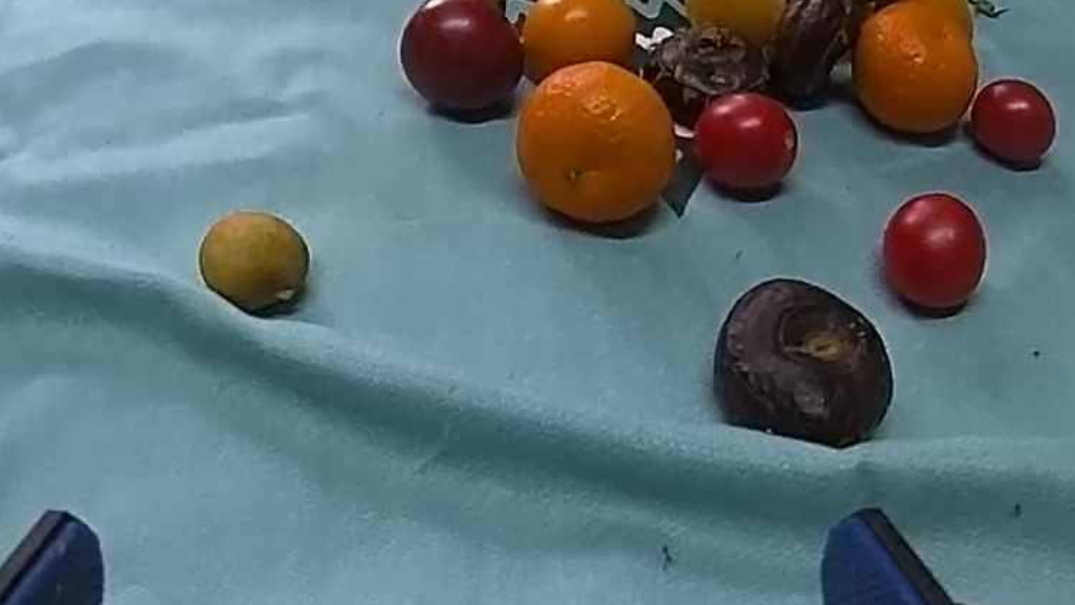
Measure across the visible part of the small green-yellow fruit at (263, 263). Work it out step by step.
True span ≈ 3.0 cm
Edge pixels: (197, 257), (309, 268)
Span in the image = sqrt((309 - 197)^2 + (268 - 257)^2) = 113 px
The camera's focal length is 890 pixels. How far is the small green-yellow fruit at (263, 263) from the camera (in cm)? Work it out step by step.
Depth = focal length * true span / span in the image = 890 * 3.0 / 113 = 23.6 cm
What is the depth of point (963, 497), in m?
0.160
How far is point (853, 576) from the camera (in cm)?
10.0
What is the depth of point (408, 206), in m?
0.262
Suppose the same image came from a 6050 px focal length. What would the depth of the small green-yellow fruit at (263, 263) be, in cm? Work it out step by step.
Depth = focal length * true span / span in the image = 6050 * 3.0 / 113 = 160.6 cm
